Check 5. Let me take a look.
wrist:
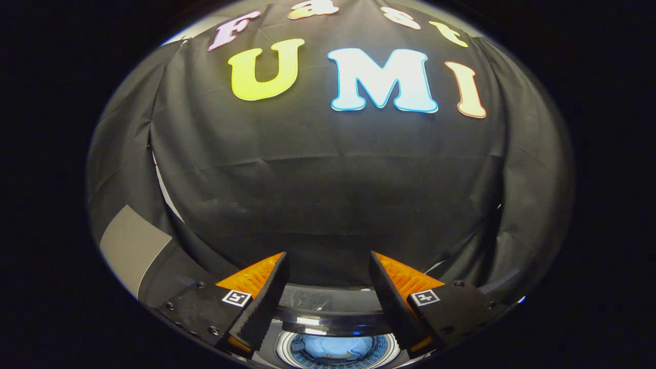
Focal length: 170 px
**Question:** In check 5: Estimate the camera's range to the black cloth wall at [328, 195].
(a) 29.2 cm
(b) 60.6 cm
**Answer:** b

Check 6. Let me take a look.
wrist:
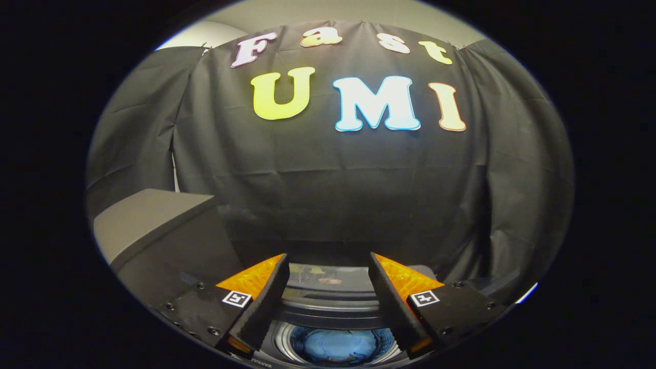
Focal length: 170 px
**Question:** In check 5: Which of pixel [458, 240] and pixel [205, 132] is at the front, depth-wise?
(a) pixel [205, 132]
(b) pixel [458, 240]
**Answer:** a

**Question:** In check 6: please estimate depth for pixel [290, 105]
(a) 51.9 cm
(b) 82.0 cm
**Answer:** a

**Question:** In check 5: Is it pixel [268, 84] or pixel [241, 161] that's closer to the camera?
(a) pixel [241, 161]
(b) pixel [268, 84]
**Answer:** b

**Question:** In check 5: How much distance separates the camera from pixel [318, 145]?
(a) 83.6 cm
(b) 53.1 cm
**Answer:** b

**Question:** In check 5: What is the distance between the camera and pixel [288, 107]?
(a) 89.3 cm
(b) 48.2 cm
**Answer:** b

